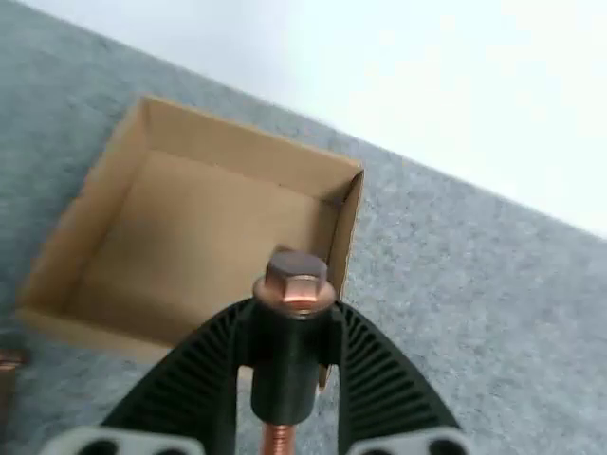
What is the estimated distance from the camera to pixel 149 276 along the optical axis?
10.76 inches

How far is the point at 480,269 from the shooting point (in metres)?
0.336

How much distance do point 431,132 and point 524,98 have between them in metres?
0.072

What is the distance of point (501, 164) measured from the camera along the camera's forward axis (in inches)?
14.02

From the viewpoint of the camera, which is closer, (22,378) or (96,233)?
(22,378)

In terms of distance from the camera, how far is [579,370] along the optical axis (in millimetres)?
314

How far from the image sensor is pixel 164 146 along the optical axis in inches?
12.44

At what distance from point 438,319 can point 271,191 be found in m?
0.154

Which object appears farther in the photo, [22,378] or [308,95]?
[308,95]

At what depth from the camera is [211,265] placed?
28.6 centimetres

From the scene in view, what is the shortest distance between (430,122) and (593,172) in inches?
5.28

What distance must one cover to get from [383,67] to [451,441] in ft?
0.942

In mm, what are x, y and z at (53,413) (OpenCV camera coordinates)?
(-139, 99, 227)

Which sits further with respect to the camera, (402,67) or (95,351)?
(402,67)

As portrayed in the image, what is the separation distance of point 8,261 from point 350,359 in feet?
0.821

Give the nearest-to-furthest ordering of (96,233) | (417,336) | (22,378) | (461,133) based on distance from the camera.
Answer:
(22,378) → (96,233) → (417,336) → (461,133)

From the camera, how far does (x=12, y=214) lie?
0.894 ft

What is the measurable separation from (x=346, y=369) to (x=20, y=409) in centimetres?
21.7

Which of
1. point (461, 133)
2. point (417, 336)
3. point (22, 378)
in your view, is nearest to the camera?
point (22, 378)

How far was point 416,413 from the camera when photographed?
83 mm

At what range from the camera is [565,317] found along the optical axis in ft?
1.095

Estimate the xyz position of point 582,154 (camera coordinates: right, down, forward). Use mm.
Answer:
(205, -56, 328)

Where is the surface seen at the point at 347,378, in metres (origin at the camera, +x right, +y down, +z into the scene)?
(0.007, 0.033, 0.094)
